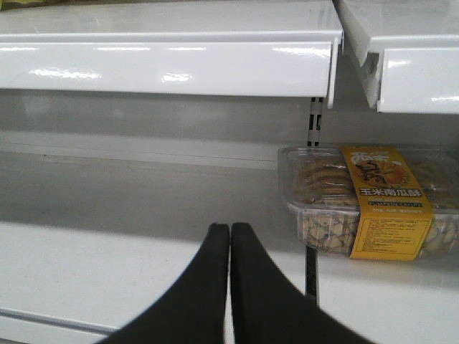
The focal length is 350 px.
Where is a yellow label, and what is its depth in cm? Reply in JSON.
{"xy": [373, 204], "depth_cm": 39.5}
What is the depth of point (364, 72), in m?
0.191
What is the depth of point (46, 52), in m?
0.253
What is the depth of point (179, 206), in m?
0.566
